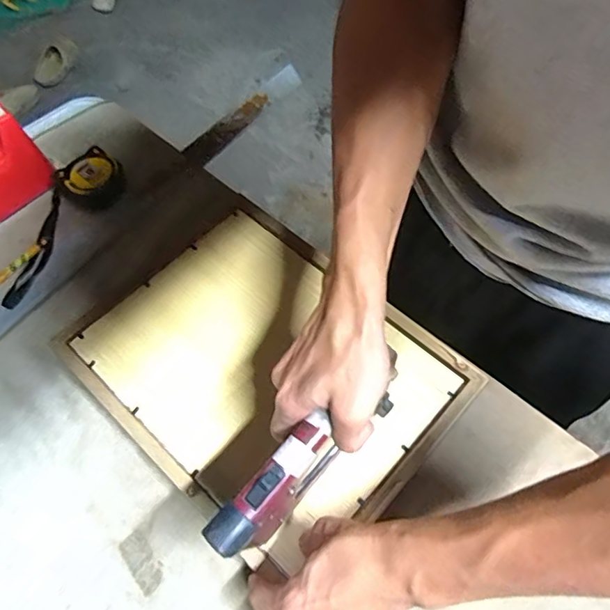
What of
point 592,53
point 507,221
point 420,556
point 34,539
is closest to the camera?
point 592,53

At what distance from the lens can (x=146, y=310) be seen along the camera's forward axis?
1.721 ft

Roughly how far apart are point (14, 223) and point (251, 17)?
6.702 feet

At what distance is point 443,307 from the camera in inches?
19.75

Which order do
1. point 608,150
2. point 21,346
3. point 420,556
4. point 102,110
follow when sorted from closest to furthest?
point 608,150 < point 420,556 < point 21,346 < point 102,110

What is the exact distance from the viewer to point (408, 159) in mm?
327

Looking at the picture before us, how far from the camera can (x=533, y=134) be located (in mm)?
285

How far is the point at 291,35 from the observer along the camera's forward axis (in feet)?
7.527

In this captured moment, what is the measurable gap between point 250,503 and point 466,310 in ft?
0.927

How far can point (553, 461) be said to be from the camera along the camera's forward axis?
18.27 inches

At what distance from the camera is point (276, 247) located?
552 millimetres

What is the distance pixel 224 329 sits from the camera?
51.5 centimetres

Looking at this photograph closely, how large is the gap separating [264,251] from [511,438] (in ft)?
0.997

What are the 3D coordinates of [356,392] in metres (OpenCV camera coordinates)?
(0.031, 0.052, 0.305)

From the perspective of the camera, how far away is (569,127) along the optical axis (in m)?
0.254

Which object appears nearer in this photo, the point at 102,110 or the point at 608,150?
the point at 608,150

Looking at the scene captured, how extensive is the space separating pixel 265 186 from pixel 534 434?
1.318 m

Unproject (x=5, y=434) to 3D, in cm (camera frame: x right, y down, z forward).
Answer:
(-27.4, 11.8, 47.2)

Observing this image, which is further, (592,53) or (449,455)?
(449,455)

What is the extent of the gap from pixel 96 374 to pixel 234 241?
19.5cm

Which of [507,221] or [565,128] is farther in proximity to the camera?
[507,221]

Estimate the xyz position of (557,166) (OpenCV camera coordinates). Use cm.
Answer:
(14.0, -7.7, 28.6)

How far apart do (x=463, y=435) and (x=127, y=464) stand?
0.306 metres
